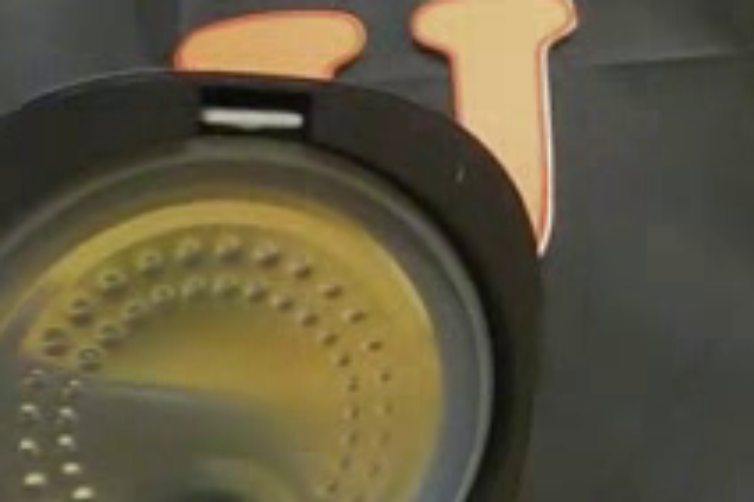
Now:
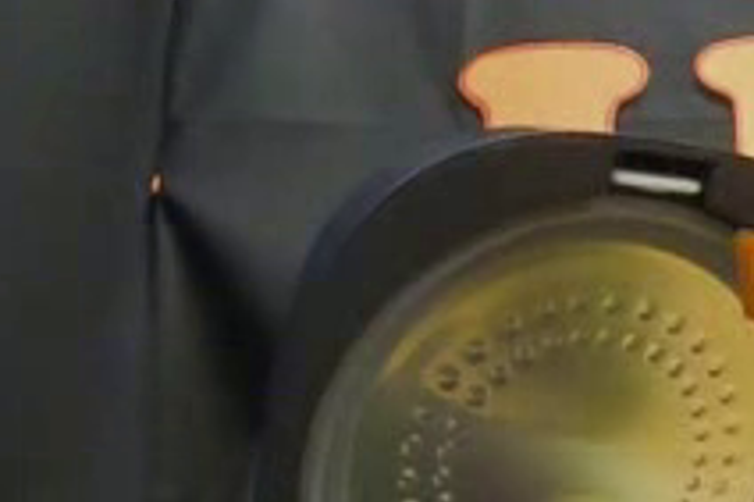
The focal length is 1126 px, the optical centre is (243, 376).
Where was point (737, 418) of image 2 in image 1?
[390, 365]
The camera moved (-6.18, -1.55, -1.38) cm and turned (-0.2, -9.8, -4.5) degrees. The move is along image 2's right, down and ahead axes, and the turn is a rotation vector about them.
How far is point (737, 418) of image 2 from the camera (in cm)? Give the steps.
Match in image 1: (390, 365)
Lens distortion: too large to triangulate
Depth by eye ≈ 36.8 cm
